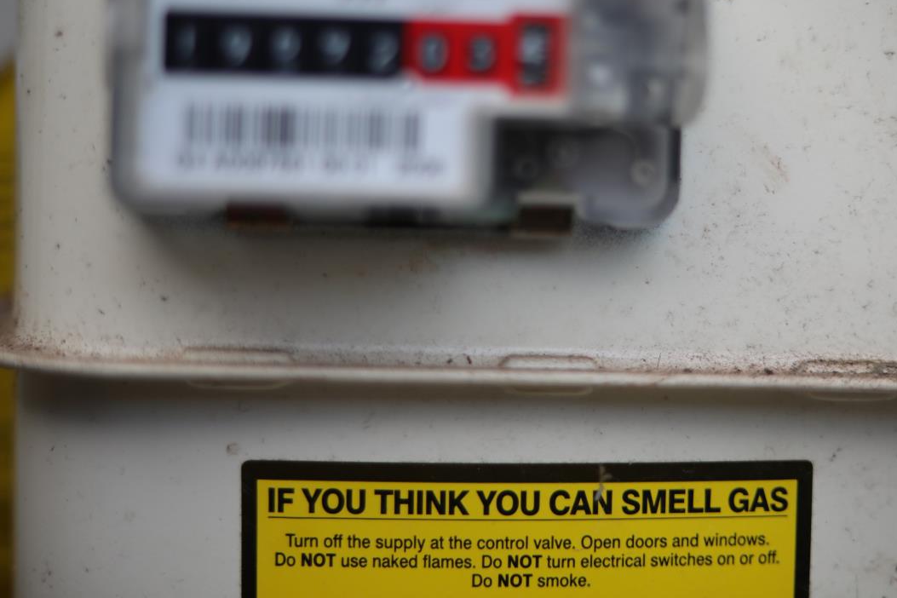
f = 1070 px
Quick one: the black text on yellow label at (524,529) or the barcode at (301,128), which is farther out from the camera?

black text on yellow label

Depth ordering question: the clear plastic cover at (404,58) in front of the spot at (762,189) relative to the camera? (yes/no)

yes

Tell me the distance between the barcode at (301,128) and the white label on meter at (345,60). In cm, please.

1.5

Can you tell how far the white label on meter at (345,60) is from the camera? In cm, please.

19.7

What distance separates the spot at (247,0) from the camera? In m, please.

0.198

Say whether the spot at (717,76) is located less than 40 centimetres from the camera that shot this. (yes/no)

yes

